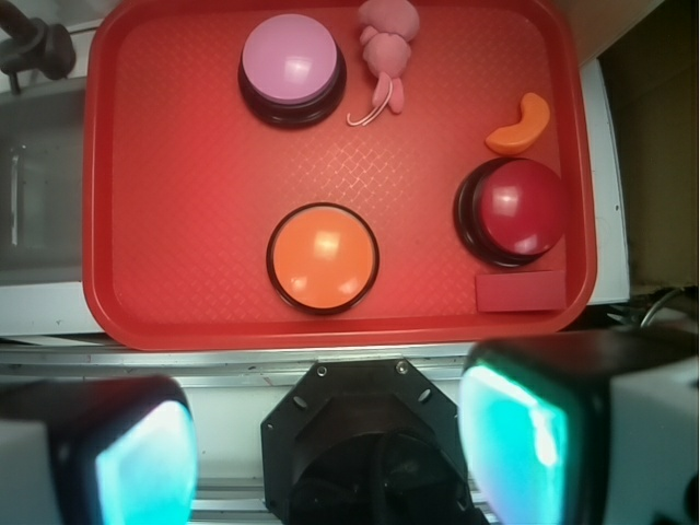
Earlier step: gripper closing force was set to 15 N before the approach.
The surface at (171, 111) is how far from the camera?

29.2cm

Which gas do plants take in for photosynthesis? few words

Carbon dioxide

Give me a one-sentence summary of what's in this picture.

A top-down view of a red tray holding three round push buttons, a pink plush toy, a curved orange piece and a red block, with gripper parts at the bottom.

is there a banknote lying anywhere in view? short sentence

No, there's no banknote in view.

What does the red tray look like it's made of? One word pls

Plastic

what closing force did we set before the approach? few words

15 N

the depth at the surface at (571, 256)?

28.6cm

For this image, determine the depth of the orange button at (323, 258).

25.6cm

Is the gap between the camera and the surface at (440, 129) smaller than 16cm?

No

